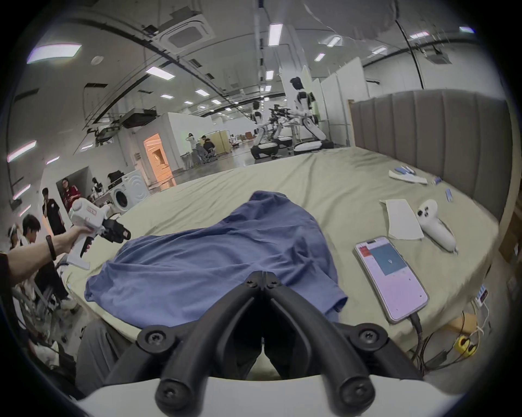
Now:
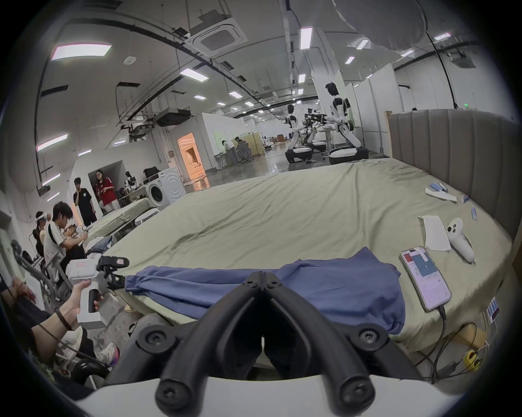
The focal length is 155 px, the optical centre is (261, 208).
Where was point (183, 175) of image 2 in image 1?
[150, 178]
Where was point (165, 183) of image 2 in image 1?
[129, 186]
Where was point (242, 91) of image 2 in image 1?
[209, 89]
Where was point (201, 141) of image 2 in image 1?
[167, 141]
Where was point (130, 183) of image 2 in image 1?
[97, 190]
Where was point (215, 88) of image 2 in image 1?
[181, 86]
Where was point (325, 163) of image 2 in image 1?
[291, 158]
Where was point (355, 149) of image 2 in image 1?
[319, 142]
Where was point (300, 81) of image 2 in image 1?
[268, 77]
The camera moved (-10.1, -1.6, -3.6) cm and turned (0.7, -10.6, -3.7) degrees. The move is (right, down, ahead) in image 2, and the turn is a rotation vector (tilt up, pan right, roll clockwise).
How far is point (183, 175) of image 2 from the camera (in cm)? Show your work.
Match in image 1: (150, 178)
Lens distortion: too large to triangulate
Depth by eye: about 759.9 cm
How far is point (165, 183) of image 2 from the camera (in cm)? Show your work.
Match in image 1: (129, 186)
Lens distortion: too large to triangulate
Depth by eye: about 258.5 cm
